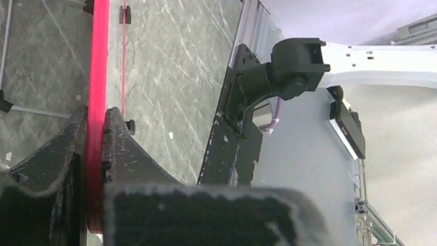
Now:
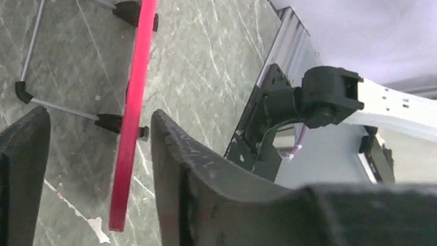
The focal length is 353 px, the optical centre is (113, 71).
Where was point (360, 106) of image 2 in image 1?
[327, 68]
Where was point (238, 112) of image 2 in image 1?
[215, 94]
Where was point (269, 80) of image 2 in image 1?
[240, 60]
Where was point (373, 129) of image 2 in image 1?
[339, 95]
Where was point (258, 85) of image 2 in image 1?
[230, 66]
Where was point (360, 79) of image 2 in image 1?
[323, 43]
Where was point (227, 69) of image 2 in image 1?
[199, 54]
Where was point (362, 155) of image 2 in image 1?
[333, 121]
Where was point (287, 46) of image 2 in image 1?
[251, 26]
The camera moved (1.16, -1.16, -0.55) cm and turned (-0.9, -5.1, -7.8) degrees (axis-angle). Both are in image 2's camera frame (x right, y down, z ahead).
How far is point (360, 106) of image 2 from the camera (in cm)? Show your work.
In image 1: (327, 68)
Lens distortion: small
With the camera's turn undone = (327, 68) rotated by (0.9, 5.1, 7.8) degrees = (371, 95)
Disparity in x = 371 - 360 = 11 px
Pixels from centre = 371 - 113 = 258 px
Depth = (focal length * move right - pixels from centre * move ahead) / disparity = (353 * 1.16 - 258 * (-0.55)) / 11 = (409.48 - (-141.9)) / 11 = 551.38 / 11 = 50.1 cm
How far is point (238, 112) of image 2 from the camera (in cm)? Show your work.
In image 1: (215, 94)
Lens distortion: small
With the camera's turn undone = (215, 94) rotated by (0.9, 5.1, 7.8) degrees = (246, 105)
Disparity in x = 246 - 238 = 8 px, too small to triangulate
Depth by eye: about 60.0 cm
